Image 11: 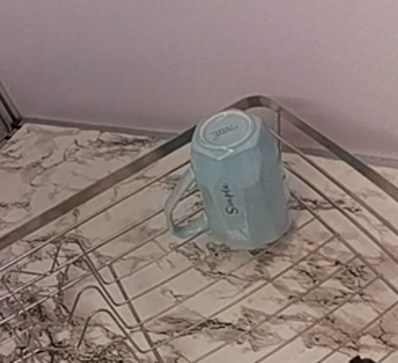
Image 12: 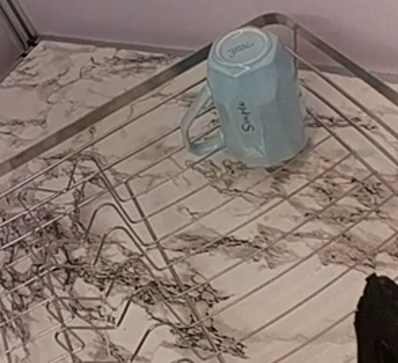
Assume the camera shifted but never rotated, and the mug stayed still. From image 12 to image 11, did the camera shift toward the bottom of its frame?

No.

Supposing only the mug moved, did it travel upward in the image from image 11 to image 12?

Yes.

